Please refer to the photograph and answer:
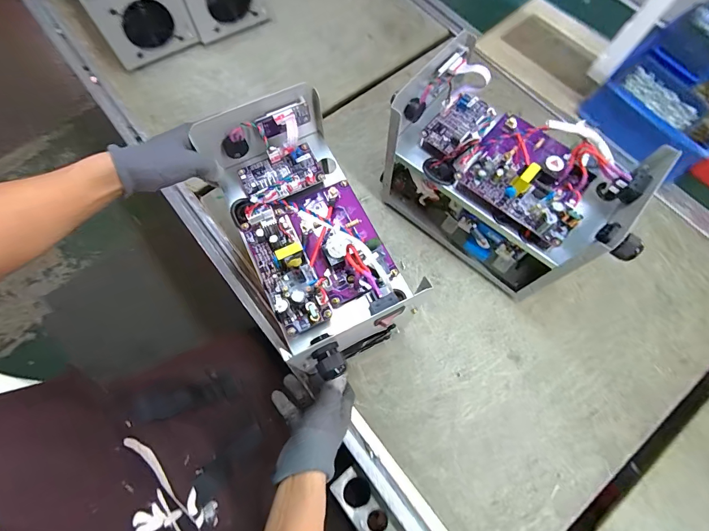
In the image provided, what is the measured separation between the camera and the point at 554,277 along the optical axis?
446 mm

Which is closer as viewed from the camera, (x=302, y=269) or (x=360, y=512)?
(x=302, y=269)

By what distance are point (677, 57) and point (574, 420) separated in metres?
0.66

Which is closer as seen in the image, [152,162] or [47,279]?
[152,162]

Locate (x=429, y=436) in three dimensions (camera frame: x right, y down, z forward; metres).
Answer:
(0.101, 0.230, 0.491)

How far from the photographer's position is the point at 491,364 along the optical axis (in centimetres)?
52.4

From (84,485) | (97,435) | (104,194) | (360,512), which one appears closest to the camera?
(84,485)

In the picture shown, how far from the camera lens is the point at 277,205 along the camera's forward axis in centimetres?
41.7

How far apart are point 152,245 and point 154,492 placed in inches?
56.39

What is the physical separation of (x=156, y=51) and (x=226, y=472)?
74.7 cm

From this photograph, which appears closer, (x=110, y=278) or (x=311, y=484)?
(x=311, y=484)

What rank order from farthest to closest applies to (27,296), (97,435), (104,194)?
(27,296) → (104,194) → (97,435)

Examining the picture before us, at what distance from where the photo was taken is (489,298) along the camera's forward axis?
0.56m

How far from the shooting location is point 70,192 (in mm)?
363

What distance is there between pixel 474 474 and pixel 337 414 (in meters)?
0.22

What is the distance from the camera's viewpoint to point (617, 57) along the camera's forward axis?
55.8cm

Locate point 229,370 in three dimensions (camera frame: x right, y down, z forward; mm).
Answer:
(-182, 153, 532)

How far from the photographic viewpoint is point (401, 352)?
0.53 metres

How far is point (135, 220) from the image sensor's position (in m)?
1.43

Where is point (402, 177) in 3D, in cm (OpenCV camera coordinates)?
(7.6, -13.9, 57.2)

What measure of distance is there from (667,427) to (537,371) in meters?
0.18

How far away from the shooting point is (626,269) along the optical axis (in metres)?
0.58

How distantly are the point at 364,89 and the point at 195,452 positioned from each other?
2.117 ft
